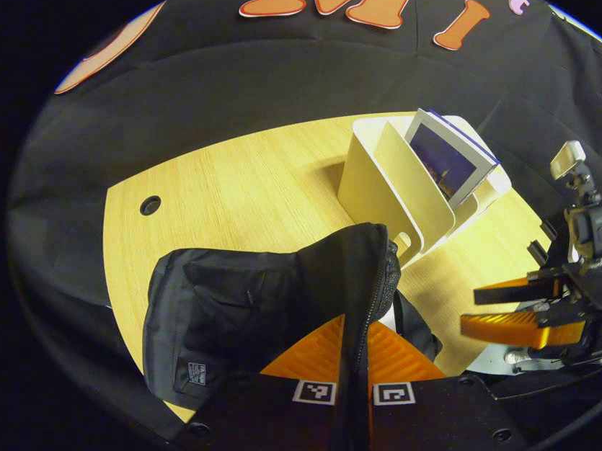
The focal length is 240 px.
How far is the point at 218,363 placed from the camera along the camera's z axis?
0.811ft

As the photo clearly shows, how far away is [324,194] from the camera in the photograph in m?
0.477

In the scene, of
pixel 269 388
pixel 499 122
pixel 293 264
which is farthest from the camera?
pixel 499 122

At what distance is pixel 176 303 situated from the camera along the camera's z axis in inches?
11.18

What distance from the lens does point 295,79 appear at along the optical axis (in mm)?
461

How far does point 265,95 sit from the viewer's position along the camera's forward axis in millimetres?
480

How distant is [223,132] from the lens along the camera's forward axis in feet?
1.777

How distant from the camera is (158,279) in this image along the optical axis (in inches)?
11.59

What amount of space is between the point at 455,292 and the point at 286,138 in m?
0.582

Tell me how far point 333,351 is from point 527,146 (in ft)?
4.212

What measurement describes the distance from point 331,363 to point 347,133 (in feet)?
2.142

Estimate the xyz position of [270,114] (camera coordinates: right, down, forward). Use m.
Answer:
(-0.096, -0.333, 0.550)

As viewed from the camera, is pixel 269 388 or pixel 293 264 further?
pixel 293 264

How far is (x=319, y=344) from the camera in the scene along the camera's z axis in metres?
0.101

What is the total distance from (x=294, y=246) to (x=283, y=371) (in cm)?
32.9

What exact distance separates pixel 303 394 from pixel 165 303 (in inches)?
11.85

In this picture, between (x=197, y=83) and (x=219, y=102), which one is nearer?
(x=197, y=83)

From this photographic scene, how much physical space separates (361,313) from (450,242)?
1.360ft

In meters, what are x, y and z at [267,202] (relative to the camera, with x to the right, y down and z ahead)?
(-0.070, -0.053, 0.464)

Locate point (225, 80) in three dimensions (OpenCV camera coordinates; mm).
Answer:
(-186, -349, 388)

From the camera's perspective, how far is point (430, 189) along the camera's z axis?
1.051ft

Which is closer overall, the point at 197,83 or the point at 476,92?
the point at 197,83

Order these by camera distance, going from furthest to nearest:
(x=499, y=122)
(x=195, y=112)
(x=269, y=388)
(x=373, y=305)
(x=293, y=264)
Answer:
(x=499, y=122) → (x=195, y=112) → (x=293, y=264) → (x=373, y=305) → (x=269, y=388)
